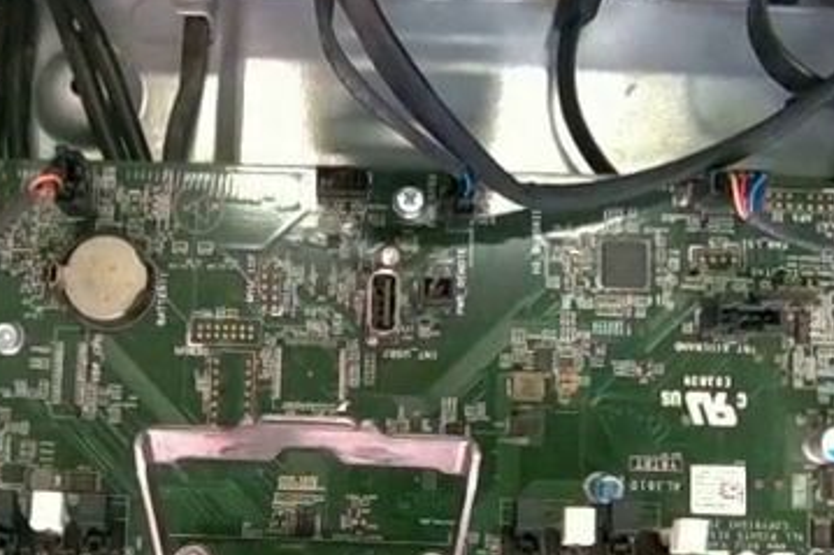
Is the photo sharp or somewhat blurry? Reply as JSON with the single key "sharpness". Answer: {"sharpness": "somewhat blurry"}
Please report the distance between the lens and the round coin battery at (103, 272). Answer in cm. Round it. Return JSON. Answer: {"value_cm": 21}
Not the length, the width: how wide is the round coin battery at (103, 272) in cm? Round it. Return JSON. Answer: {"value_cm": 2}
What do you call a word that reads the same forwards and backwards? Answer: A word that reads the same forwards and backwards is called a palindrome.
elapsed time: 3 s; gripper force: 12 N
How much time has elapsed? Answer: The elapsed time is 3 seconds.
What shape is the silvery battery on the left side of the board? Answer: The battery is round.
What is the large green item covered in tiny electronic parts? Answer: It is a circuit board.
Give the depth of the item at (310, 444) relative to the camera. Answer in cm. Round it. Return JSON. Answer: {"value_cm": 22}
